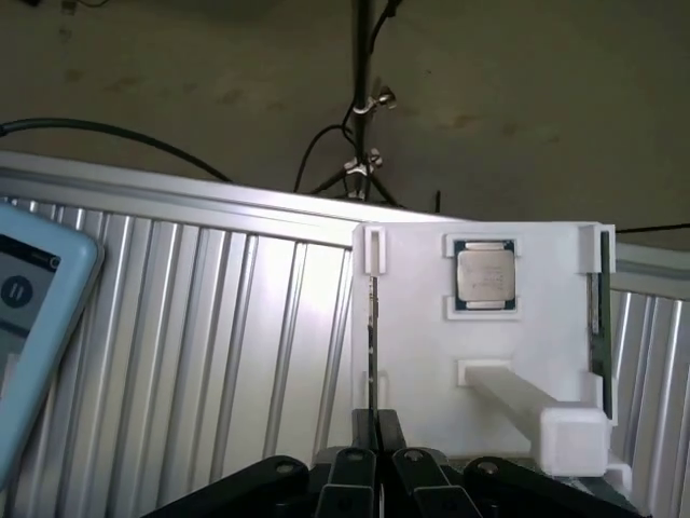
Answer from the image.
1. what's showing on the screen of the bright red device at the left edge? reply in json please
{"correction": "the device at the left edge is light blue, not red", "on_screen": "a round pause symbol"}
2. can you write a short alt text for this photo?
a black gripper reaches toward a white fixture holding a square chip on a ridged metal surface.
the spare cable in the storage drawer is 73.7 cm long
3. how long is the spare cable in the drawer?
the spare cable in the drawer is 73.7 cm long.
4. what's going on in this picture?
a black gripper is at a white fixture with a square chip and upright boards in it, on a ridged silver surface with a light blue device off to the left and a stand and cables behind.
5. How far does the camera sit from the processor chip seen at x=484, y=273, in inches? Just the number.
12.4
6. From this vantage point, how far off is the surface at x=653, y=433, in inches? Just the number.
13.0
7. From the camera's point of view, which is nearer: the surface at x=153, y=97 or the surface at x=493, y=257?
surface at x=493, y=257
